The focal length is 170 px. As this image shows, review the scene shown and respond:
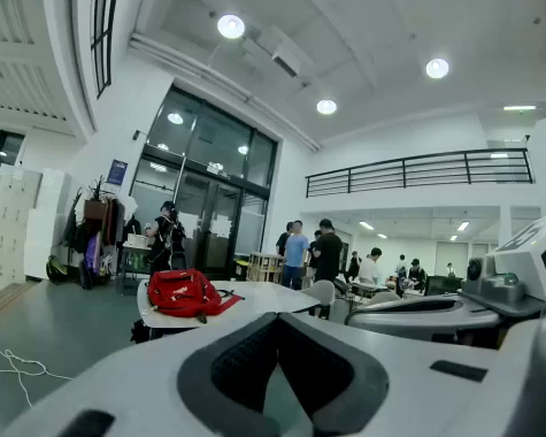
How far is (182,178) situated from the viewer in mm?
3619

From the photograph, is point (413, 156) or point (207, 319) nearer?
point (207, 319)

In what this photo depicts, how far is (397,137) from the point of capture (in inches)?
158.14

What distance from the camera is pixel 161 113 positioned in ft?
10.72

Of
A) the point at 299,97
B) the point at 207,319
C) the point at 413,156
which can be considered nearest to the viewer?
the point at 207,319

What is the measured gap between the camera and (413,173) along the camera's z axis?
3561 millimetres

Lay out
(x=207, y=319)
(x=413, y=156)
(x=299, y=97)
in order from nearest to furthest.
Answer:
(x=207, y=319)
(x=413, y=156)
(x=299, y=97)

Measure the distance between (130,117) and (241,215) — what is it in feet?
11.25

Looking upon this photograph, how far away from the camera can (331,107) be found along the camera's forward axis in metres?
4.20

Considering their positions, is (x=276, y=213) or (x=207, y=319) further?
(x=276, y=213)

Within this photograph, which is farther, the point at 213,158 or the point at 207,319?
the point at 213,158

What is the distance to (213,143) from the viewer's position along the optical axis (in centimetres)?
420.1

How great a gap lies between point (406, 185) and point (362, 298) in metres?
2.90

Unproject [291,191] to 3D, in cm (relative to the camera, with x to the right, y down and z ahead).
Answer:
(58.1, -86.3, 548.6)

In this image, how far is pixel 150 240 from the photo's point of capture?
7.564 ft

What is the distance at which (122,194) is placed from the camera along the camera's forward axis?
2558mm

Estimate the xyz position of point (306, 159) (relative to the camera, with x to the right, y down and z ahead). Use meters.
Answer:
(1.182, -2.126, 6.032)

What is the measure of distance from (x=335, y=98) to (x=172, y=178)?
4.68 meters

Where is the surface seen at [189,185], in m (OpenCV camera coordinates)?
(-1.906, -0.763, 3.739)

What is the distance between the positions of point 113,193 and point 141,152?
1042 millimetres

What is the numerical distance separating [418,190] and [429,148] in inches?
45.85

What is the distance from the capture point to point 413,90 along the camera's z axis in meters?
3.08

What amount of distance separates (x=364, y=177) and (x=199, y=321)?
5.09 meters
